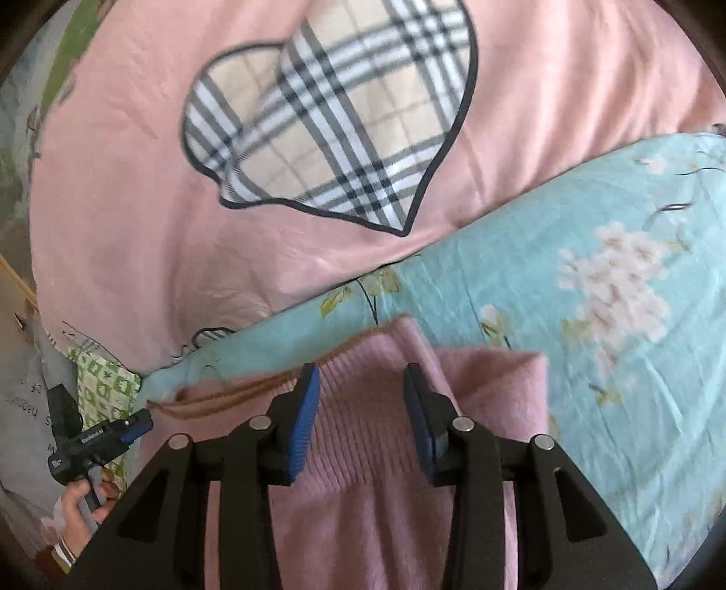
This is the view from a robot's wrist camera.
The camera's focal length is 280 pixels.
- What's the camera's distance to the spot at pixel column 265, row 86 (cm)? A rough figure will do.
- About 11 centimetres
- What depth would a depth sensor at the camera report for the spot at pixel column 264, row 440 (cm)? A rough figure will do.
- About 7 centimetres
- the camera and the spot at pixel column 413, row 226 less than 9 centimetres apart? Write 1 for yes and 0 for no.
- 0
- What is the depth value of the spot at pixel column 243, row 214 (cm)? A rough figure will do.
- About 18 centimetres
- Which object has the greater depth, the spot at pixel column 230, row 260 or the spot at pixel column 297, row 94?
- The spot at pixel column 230, row 260
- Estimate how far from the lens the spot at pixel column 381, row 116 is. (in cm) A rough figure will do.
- About 13 centimetres
